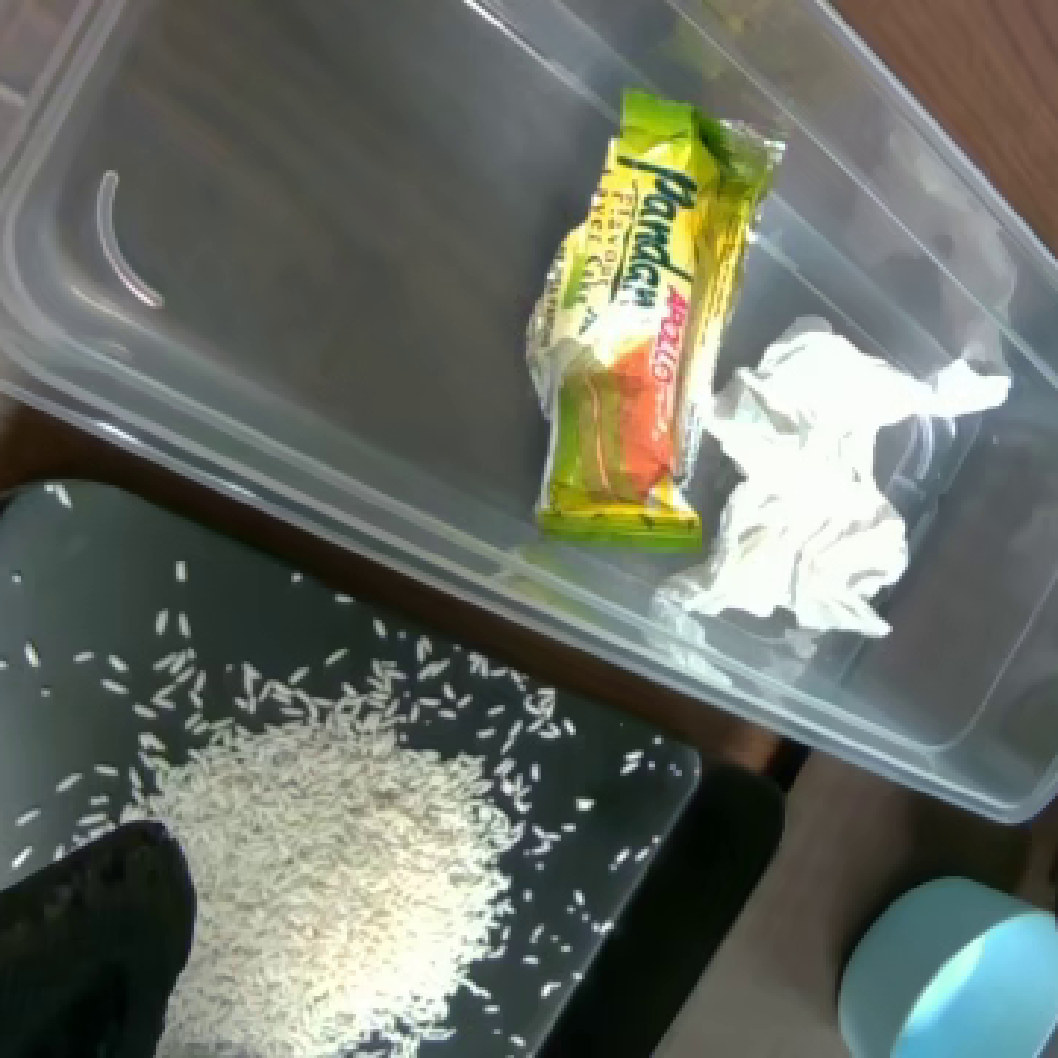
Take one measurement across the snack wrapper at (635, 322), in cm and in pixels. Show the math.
Actual size ≈ 5.1 cm
Edges: (540, 303), (718, 339)
Apparent size = √((718 - 540)² + (339 - 303)²) = 182 px
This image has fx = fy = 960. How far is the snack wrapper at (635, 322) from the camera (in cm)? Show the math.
Depth = focal length · actual size / apparent size = 960 · 5.1 / 182 = 26.9 cm
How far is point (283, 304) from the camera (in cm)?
24.8
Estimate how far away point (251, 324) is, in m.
0.245
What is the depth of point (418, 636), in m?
0.292
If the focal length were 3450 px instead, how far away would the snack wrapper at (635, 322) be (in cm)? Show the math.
Depth = focal length · actual size / apparent size = 3450 · 5.1 / 182 = 96.7 cm
